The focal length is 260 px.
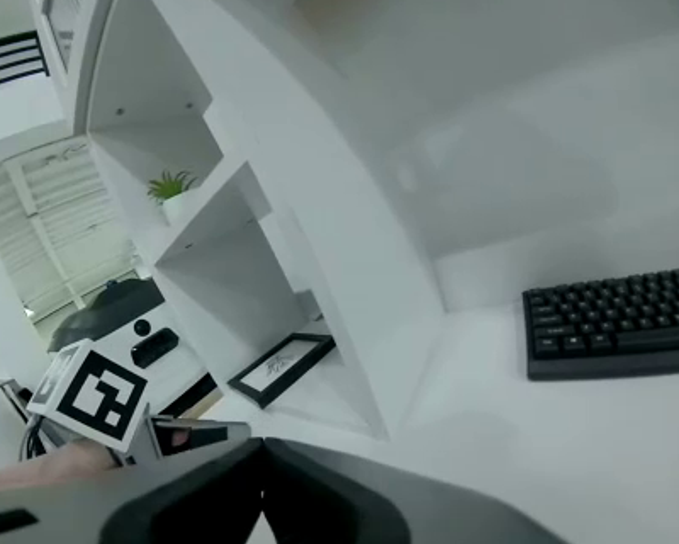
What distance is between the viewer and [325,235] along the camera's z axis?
0.579 ft

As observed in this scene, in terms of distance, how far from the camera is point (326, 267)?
16.9cm

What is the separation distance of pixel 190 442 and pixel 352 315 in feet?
0.558

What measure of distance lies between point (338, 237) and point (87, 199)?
341.3cm

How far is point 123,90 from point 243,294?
0.366 m

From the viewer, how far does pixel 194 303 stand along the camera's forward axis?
33.5 centimetres

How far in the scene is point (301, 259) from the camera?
164mm

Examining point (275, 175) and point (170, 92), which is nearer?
point (275, 175)

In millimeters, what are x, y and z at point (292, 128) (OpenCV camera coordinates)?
(-29, -106, 180)

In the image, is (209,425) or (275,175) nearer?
(275,175)

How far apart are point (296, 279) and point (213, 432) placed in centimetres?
34.1

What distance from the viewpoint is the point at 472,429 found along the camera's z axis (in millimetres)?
178

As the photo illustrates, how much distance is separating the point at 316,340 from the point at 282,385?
10.2cm

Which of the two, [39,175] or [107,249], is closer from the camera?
[39,175]

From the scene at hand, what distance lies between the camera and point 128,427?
11.4 cm

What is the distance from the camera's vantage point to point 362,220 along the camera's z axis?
223 mm

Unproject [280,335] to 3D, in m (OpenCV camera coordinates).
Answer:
(-0.105, 0.117, 0.454)

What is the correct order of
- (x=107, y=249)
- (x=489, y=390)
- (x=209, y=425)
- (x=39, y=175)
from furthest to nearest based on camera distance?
(x=107, y=249) → (x=39, y=175) → (x=489, y=390) → (x=209, y=425)

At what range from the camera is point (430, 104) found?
32.5cm

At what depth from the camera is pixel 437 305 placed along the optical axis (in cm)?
34.1

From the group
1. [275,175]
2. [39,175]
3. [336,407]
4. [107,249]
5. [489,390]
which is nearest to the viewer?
[275,175]

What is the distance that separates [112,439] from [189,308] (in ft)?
0.802

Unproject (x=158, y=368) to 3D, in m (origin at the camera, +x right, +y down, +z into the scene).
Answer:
(-0.530, 0.281, 0.600)
